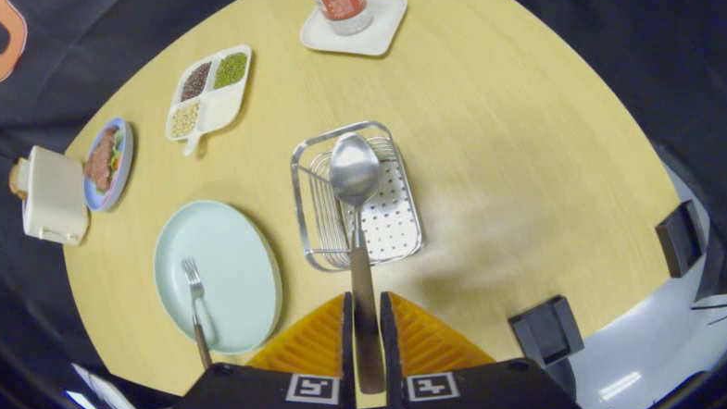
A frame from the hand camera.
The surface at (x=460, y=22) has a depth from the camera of 0.286 m.
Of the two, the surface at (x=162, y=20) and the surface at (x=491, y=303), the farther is the surface at (x=162, y=20).
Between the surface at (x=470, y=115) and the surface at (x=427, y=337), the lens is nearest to the surface at (x=427, y=337).
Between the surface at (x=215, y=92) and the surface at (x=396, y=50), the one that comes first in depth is the surface at (x=396, y=50).
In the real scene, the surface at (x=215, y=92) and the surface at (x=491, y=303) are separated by 0.440 m, point to point.
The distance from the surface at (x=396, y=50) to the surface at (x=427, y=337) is 0.332 m.
